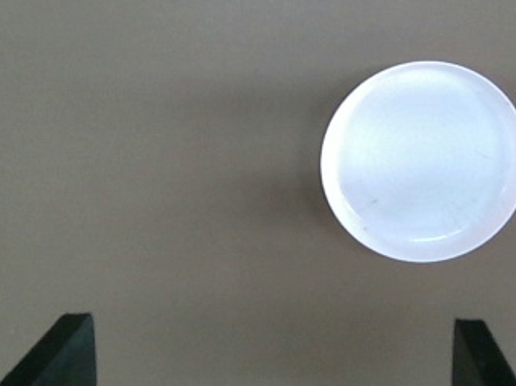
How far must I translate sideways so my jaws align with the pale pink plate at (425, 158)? Right: 11 cm
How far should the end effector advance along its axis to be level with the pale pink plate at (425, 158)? 39 cm
